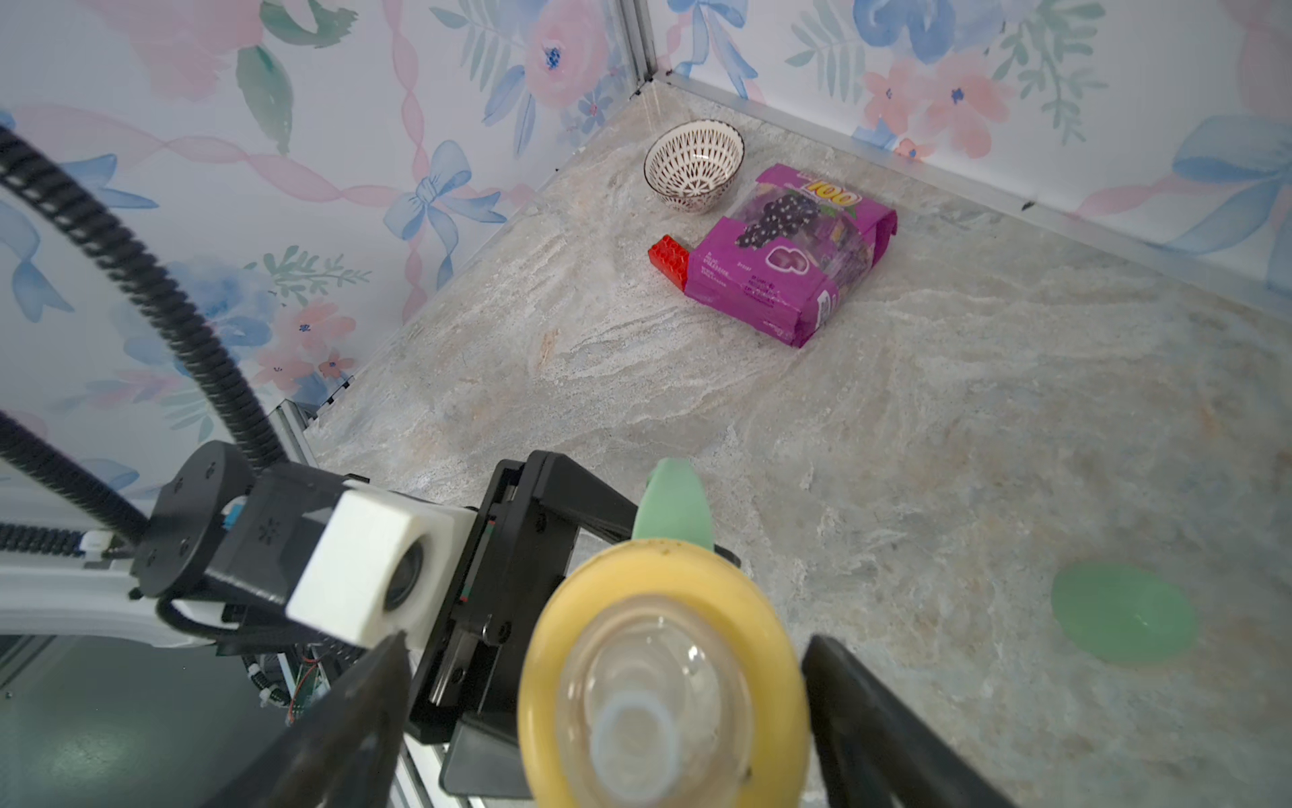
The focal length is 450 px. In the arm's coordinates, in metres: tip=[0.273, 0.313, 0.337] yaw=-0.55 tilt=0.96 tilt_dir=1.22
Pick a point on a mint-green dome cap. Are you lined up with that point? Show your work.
Mint-green dome cap: at (1122, 615)
Where the gripper would land if lowered vertically: (621, 662)
Error right in the picture: about 0.257 m
Error up in the picture: about 0.026 m
Picture right, in the arm's axes = (cos(yaw), sin(yaw)) = (cos(-0.55), sin(-0.55)) = (0.853, -0.523)
Picture up, in the arm's axes = (-sin(yaw), cos(yaw)) = (0.523, 0.853)
Move = error right * picture right + error up * picture up = 0.257 * (0.853, -0.523) + 0.026 * (0.523, 0.853) = (0.233, -0.112) m
New position = tip + move = (0.273, 0.313) + (0.233, -0.112) = (0.506, 0.201) m
Length of the move = sqrt(0.233^2 + (-0.112)^2) = 0.259 m
Lined up (within 0.02 m)? 0.259 >= 0.02, so no
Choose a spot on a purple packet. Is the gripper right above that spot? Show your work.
Purple packet: at (790, 256)
Where the gripper would land if lowered vertically: (621, 662)
Error right in the picture: about 0.094 m
Error up in the picture: about 0.308 m
Picture right, in the arm's axes = (cos(yaw), sin(yaw)) = (cos(-0.55), sin(-0.55)) = (0.853, -0.523)
Picture up, in the arm's axes = (-sin(yaw), cos(yaw)) = (0.523, 0.853)
Move = error right * picture right + error up * picture up = 0.094 * (0.853, -0.523) + 0.308 * (0.523, 0.853) = (0.241, 0.214) m
New position = tip + move = (0.273, 0.313) + (0.241, 0.214) = (0.514, 0.527) m
Length of the move = sqrt(0.241^2 + 0.214^2) = 0.322 m
Lined up (within 0.02 m)? 0.322 >= 0.02, so no
